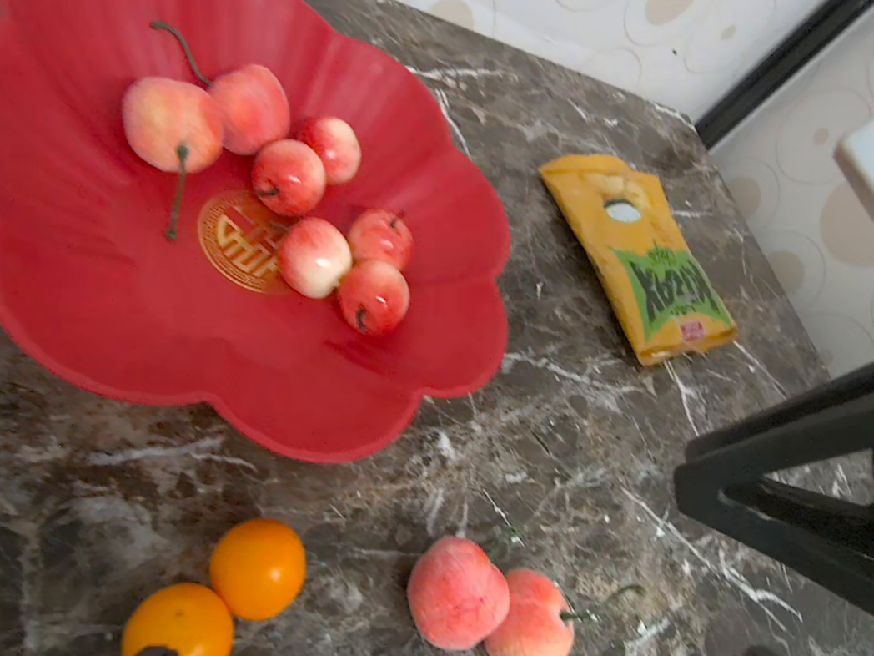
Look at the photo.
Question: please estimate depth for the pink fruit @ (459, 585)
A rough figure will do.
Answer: The pink fruit @ (459, 585) sits about 0.23 meters away.

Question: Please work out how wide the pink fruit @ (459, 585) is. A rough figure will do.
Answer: It measures about 0.04 meters.

